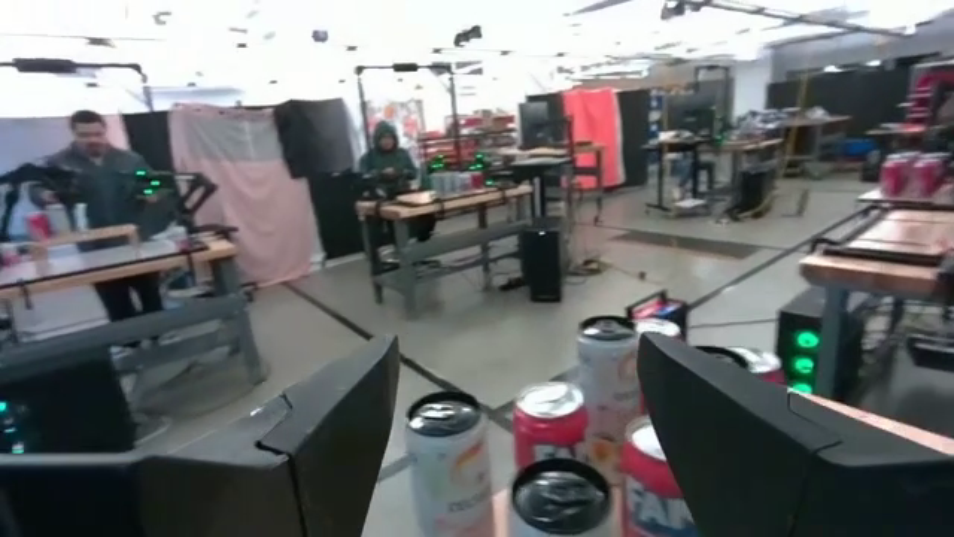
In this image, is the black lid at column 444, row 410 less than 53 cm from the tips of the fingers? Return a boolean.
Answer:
True
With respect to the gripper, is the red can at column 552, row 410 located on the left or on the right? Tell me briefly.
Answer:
Right!
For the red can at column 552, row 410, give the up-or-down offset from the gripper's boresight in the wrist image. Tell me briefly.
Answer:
18.0 cm down in the wrist view.
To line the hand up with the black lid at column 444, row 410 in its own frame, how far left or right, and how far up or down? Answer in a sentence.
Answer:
The gripper should go 3.5 cm left and 15.1 cm down.
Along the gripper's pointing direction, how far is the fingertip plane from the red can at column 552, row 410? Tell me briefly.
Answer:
22.8 cm from the fingertips.
